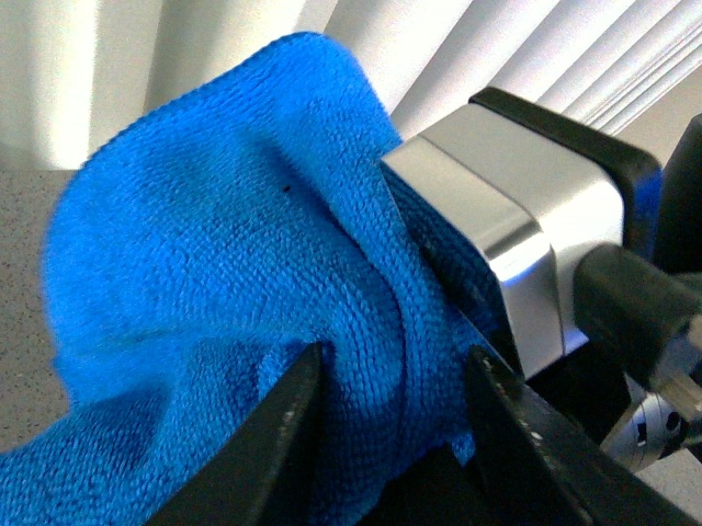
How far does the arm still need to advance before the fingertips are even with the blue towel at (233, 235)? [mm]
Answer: Around 21 mm forward.
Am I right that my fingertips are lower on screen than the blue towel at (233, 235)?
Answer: Yes.
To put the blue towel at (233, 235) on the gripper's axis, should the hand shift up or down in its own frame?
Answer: Shift up.
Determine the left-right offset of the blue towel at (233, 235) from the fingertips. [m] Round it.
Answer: From here, 0.04 m to the left.
